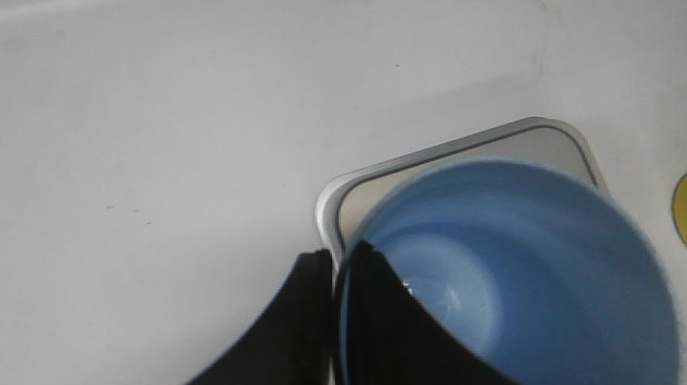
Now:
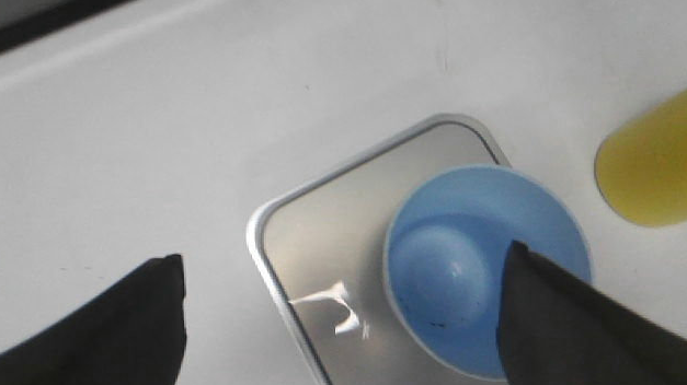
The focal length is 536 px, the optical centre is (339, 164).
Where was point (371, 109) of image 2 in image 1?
[458, 98]
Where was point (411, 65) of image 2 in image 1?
[504, 59]
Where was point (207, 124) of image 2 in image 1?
[284, 81]
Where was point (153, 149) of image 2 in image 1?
[224, 97]
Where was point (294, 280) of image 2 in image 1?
hidden
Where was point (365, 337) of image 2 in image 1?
hidden
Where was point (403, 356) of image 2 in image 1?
hidden
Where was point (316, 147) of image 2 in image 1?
[395, 126]
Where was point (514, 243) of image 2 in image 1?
on the gripper
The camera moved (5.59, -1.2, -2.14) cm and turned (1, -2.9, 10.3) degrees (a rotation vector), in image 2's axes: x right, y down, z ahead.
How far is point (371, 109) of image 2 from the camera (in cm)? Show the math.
In image 1: (458, 98)
Lens distortion: small
Corrected for the turn = (458, 98) rotated by (-1, 2.9, -10.3) degrees = (473, 84)
Parallax in x = 473 - 371 = 102 px
Pixels from centre = 473 - 339 = 134 px
Depth = (focal length * move right - pixels from centre * move ahead) / parallax = (536 * 5.59 - 134 * (-2.14)) / 102 = (2996.24 - (-286.76)) / 102 = 3283 / 102 = 32.2 cm
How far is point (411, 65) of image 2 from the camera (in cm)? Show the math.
In image 1: (504, 59)
Lens distortion: small
Corrected for the turn = (504, 59) rotated by (-1, 2.9, -10.3) degrees = (512, 36)
Parallax in x = 512 - 411 = 101 px
Pixels from centre = 512 - 339 = 173 px
Depth = (focal length * move right - pixels from centre * move ahead) / parallax = (536 * 5.59 - 173 * (-2.14)) / 101 = (2996.24 - (-370.22)) / 101 = 3366.46 / 101 = 33.3 cm
